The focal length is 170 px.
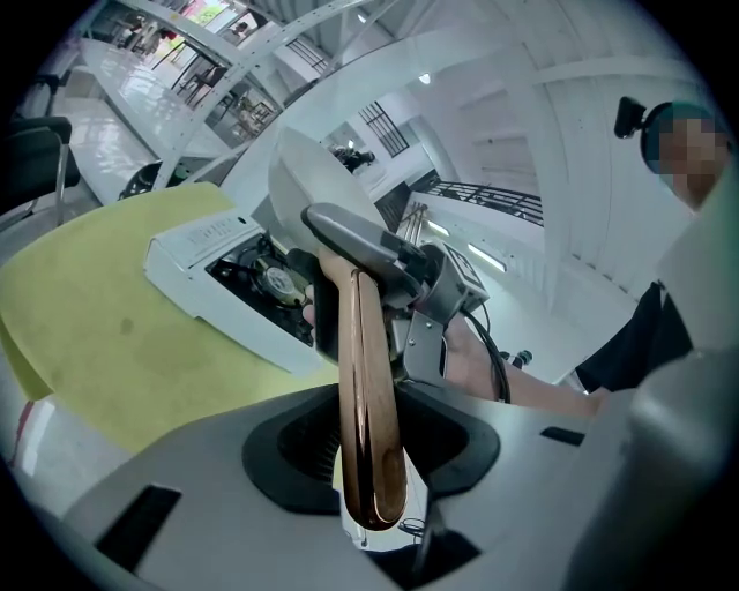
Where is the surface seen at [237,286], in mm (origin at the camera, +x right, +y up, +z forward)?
(-202, 17, 233)

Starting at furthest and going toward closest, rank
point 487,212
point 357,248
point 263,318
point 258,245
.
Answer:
1. point 487,212
2. point 258,245
3. point 263,318
4. point 357,248

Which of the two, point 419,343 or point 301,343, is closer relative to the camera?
point 419,343

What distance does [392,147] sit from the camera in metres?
4.716

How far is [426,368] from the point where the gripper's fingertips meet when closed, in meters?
0.037

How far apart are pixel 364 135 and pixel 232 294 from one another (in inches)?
259.42

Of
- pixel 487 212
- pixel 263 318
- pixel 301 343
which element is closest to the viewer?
pixel 263 318

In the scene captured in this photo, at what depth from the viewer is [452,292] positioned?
14.4cm

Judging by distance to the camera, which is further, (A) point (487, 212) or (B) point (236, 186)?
(A) point (487, 212)

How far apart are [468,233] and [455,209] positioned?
64.6cm

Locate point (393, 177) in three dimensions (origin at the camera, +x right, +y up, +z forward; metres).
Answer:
(0.439, 2.142, 2.715)

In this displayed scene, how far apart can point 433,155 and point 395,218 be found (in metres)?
3.858

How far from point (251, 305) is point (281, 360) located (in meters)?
0.112

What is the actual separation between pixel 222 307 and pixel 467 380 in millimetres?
308

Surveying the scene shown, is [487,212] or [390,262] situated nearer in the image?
[390,262]

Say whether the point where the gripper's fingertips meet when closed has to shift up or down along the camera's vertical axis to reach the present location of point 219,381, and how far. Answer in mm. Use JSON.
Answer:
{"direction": "down", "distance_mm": 68}

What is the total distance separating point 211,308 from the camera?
200mm

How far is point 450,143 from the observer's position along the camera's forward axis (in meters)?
4.339

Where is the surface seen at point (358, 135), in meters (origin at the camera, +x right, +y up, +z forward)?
(-0.306, 5.105, 4.305)

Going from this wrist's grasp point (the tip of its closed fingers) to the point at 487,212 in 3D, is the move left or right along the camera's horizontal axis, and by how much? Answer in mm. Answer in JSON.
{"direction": "right", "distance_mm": 2235}

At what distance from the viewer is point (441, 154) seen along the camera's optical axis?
5047 millimetres

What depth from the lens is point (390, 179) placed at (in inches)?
105.59

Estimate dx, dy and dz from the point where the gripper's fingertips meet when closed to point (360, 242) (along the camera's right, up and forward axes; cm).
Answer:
(-1.3, 9.3, 1.3)

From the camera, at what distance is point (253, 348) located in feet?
0.836

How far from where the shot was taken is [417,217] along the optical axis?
4.375 meters

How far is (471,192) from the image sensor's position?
12.273 ft

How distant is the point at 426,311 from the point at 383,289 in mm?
41
